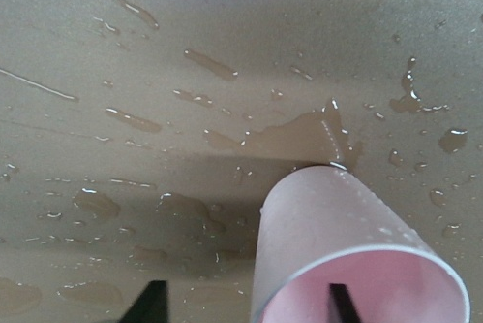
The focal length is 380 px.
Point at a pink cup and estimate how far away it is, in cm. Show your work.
Position in the image: (327, 231)
Edges: (252, 302), (422, 241)
Size in the image = sqrt((422 - 252)**2 + (302 - 241)**2) = 181 px
Real size ~ 5.9 cm
Distance from the camera = focal length * real size / size in the image = 380 * 5.9 / 181 = 12.4 cm
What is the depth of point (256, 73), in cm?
17.0
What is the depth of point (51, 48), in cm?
15.6
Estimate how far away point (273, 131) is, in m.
0.18
